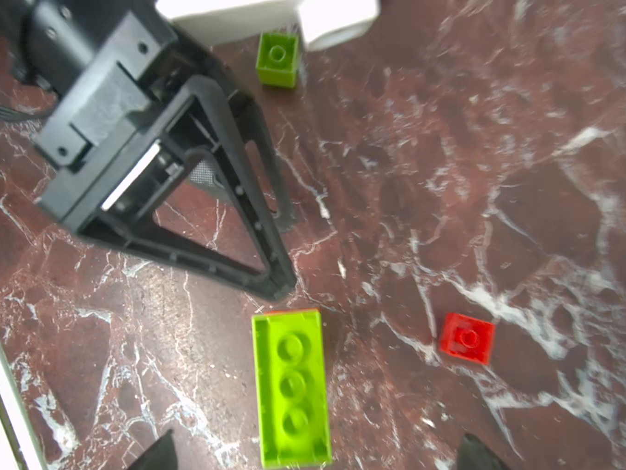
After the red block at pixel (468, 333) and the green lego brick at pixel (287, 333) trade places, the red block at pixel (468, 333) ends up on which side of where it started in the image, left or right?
left
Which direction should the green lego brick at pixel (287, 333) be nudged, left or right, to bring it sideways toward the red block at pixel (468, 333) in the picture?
right
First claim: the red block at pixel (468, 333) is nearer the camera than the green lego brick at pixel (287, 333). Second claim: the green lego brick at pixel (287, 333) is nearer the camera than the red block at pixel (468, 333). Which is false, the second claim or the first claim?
the first claim
